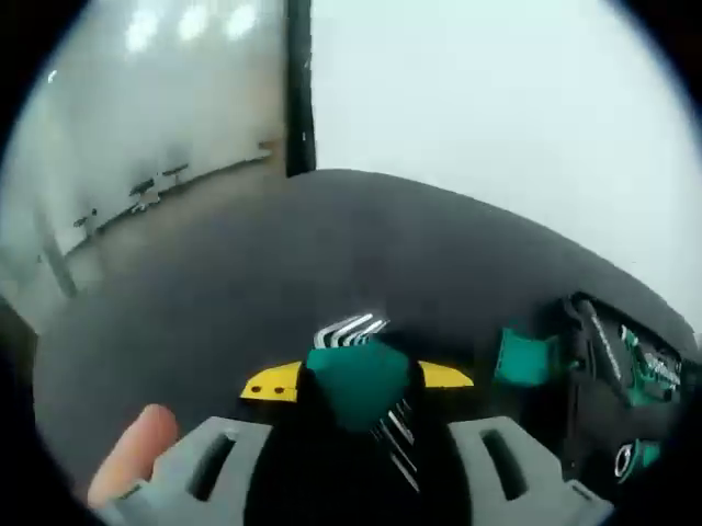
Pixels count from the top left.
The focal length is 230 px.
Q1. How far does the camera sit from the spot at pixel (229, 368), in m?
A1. It's 0.109 metres away.

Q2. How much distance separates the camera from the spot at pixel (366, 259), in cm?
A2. It's 20.4 centimetres away.

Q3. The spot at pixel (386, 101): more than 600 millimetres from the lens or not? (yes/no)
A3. no

